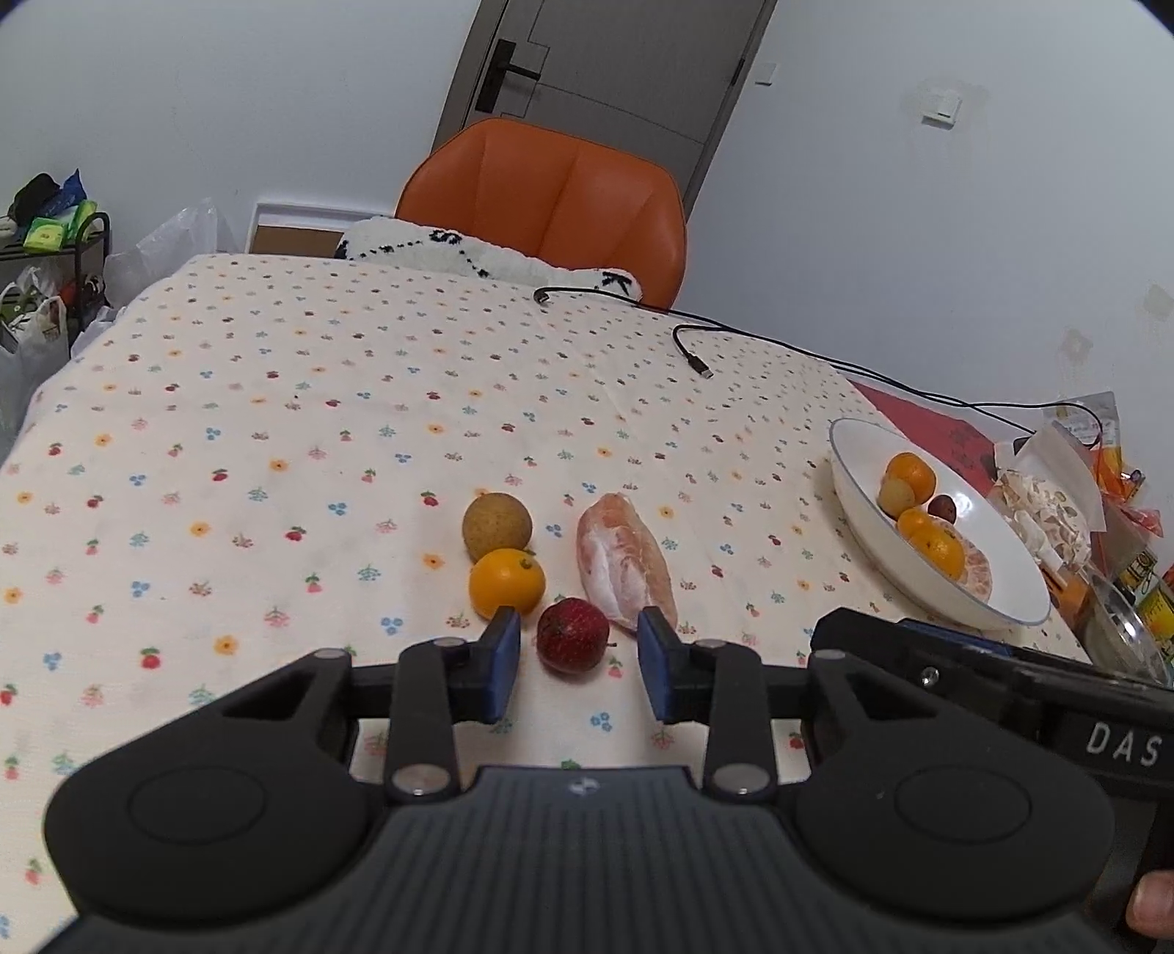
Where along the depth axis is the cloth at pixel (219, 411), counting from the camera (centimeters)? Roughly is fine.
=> 21 cm
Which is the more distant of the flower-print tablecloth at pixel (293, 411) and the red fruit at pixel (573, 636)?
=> The flower-print tablecloth
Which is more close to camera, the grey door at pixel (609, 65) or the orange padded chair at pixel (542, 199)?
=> The orange padded chair
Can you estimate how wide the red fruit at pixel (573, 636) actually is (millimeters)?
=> 23 mm
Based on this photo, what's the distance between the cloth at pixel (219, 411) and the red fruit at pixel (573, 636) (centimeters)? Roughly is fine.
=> 19 cm
